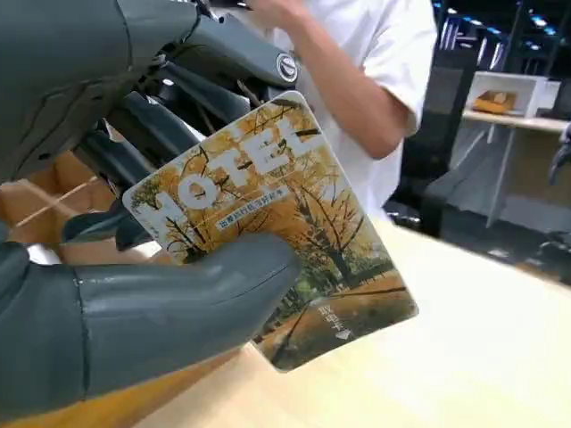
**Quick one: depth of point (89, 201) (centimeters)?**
~27.2 centimeters

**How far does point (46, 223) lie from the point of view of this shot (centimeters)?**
~25.3 centimeters

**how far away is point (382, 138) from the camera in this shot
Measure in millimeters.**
~698 millimeters

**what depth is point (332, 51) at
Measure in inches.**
~24.4 inches

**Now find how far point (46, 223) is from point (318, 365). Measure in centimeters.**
~21.6 centimeters

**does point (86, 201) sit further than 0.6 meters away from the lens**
no

